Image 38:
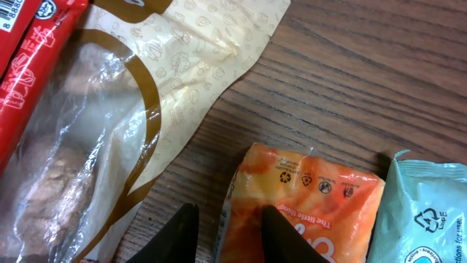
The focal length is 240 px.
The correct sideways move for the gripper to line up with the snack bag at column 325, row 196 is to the right.
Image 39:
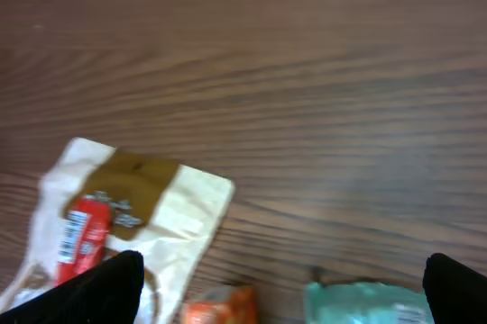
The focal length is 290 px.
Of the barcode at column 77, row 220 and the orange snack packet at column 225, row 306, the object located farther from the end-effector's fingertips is the barcode.
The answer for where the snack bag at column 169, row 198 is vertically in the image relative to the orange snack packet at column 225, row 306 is up.
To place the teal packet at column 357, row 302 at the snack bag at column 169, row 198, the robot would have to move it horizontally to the left in the image.
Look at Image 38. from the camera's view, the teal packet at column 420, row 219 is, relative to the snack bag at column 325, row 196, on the right.
